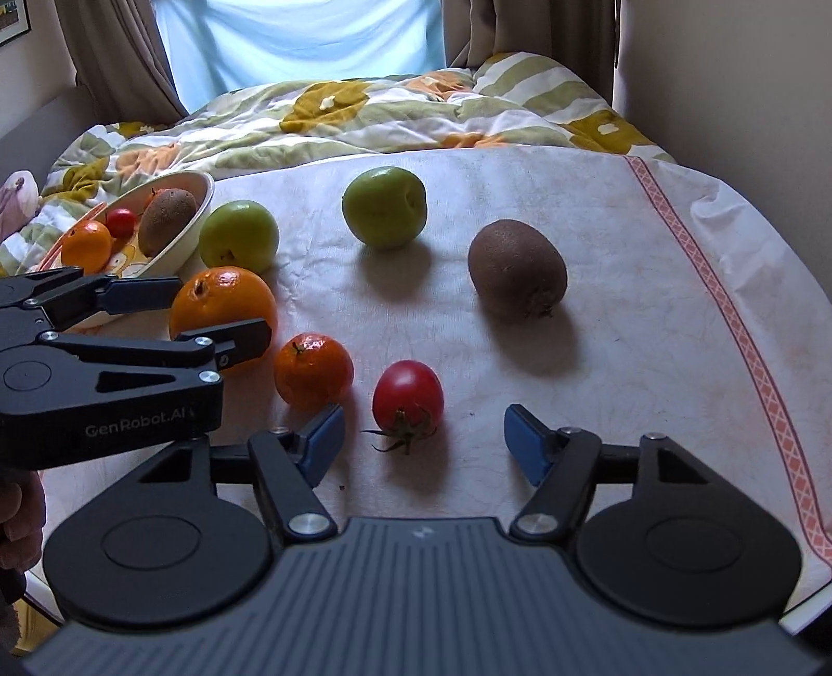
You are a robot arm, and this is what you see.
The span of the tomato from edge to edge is 1 inch.
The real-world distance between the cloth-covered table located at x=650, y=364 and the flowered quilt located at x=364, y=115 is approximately 32 inches.
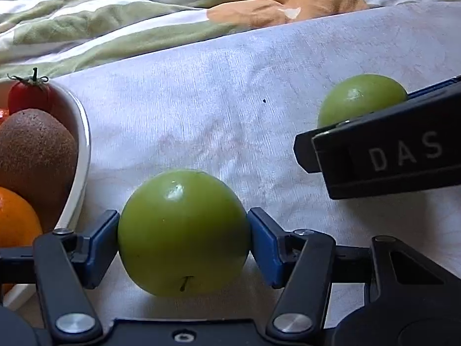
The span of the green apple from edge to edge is 2 inches.
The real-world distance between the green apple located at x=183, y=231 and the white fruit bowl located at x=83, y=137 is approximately 4 inches.
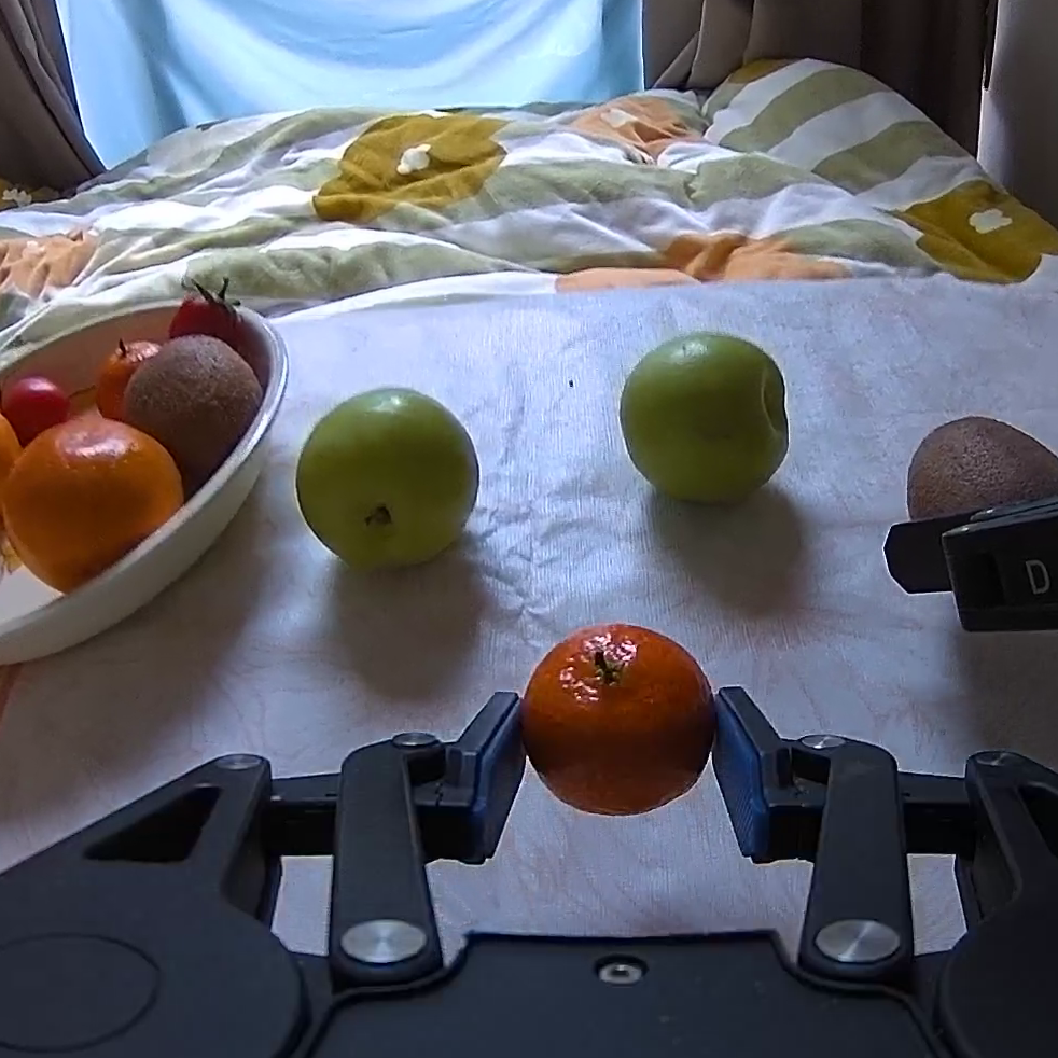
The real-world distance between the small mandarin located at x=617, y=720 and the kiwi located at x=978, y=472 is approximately 5 inches.
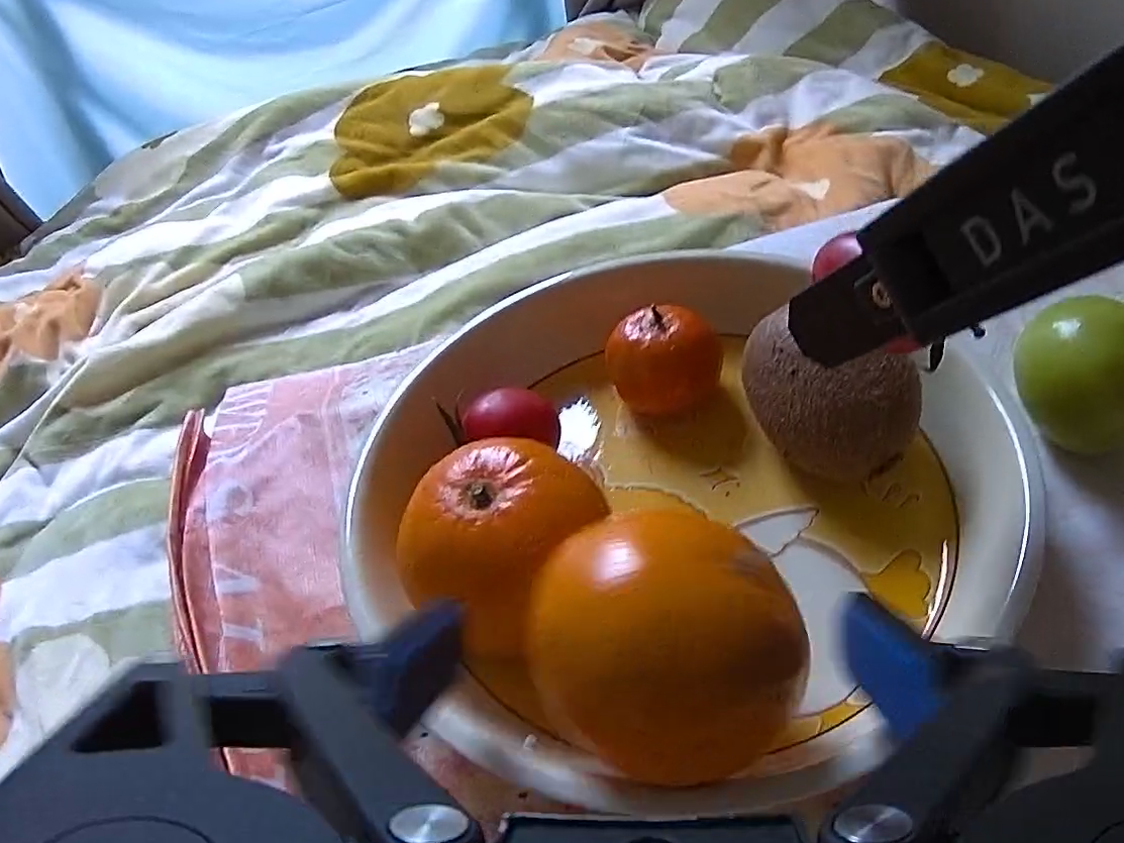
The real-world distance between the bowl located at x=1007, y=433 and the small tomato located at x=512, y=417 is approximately 6 inches.
